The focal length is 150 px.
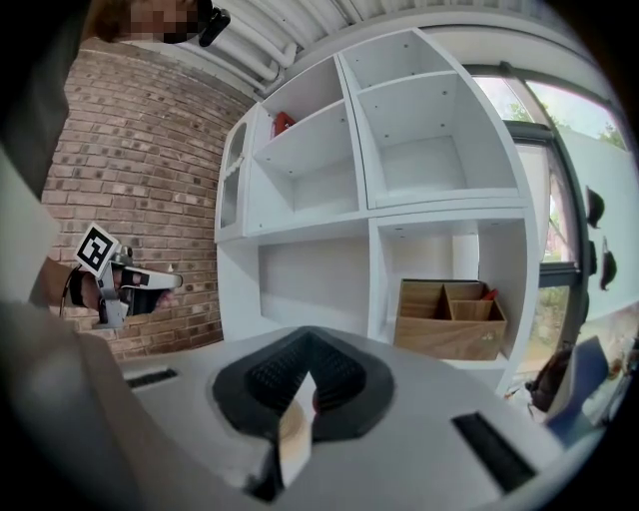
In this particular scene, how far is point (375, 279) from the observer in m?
0.252

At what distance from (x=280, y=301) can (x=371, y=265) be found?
0.710 meters

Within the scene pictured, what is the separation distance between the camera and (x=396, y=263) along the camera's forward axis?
1.587 ft

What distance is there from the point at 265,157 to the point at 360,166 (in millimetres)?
426

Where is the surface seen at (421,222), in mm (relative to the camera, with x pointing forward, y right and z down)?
(207, 172, -51)

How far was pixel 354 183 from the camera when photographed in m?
0.524

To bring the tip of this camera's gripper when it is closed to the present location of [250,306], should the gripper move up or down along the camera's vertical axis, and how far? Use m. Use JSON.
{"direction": "down", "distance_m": 0.247}

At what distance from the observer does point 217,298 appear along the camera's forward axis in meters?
0.763

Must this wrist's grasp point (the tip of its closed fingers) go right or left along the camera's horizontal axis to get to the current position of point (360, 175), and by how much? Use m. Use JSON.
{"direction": "right", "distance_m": 0.098}

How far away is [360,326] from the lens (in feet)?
1.871

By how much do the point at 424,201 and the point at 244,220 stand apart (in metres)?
0.507

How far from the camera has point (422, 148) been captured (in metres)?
0.372

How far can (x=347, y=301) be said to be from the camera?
0.605m

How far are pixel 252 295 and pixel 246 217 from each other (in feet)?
1.637

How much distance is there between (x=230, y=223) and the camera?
0.565 m

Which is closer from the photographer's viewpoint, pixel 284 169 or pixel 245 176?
pixel 245 176

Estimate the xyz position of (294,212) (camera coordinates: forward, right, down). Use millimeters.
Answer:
(698, -96, -201)

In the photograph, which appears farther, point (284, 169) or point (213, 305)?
point (213, 305)

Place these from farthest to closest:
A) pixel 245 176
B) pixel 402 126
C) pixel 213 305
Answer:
pixel 213 305 → pixel 245 176 → pixel 402 126

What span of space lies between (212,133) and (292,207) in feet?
2.503

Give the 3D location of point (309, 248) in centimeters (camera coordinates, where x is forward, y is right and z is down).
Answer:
(71.3, -2.5, -2.9)

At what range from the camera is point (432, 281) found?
0.895 feet

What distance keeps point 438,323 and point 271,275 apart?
0.834m

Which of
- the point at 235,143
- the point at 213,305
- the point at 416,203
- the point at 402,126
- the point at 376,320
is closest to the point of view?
the point at 416,203

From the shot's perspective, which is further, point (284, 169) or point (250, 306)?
point (250, 306)

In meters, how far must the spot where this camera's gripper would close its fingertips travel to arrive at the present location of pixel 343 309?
0.559

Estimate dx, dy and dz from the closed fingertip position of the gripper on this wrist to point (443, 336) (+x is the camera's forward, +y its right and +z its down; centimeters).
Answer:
(7.3, 21.5, 8.0)
